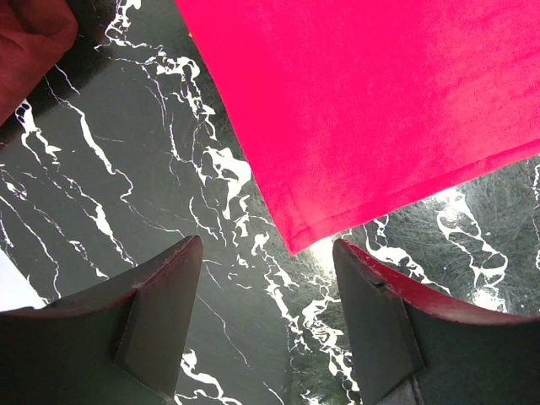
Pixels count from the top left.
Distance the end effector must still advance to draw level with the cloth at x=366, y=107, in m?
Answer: 0.113
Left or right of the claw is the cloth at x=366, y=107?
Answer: right
